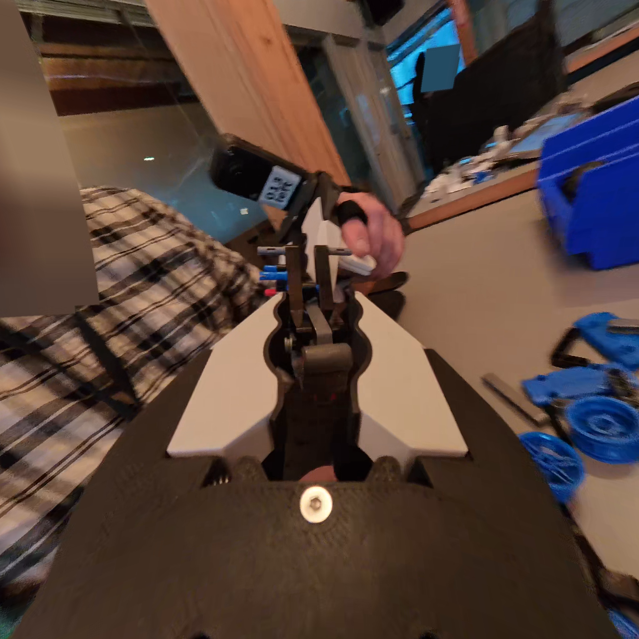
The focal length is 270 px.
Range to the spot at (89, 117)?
231 cm
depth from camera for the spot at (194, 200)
289 cm
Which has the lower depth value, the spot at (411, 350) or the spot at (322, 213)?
the spot at (411, 350)
